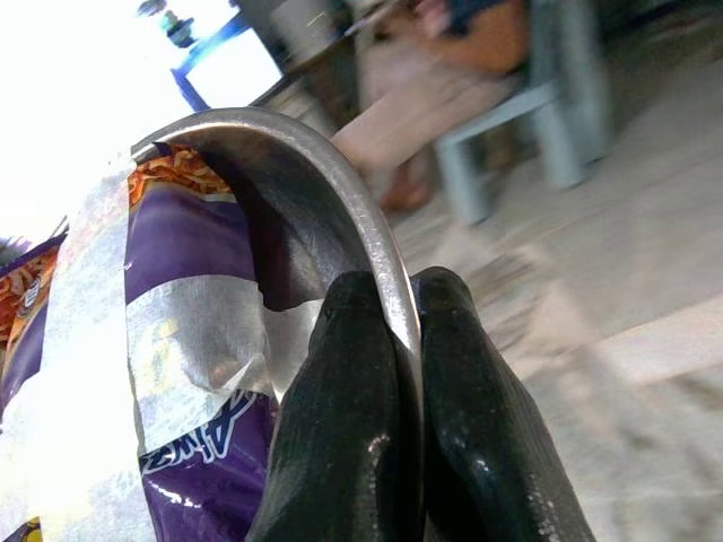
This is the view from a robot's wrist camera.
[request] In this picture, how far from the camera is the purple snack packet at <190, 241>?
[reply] 10.9 cm
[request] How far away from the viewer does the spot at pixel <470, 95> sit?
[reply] 95.9 cm
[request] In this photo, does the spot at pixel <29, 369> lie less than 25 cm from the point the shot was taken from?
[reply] yep
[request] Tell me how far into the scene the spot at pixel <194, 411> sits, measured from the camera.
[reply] 9.0 cm
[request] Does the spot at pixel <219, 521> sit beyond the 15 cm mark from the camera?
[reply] nope
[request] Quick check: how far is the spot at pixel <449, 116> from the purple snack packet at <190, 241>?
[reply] 96.5 cm
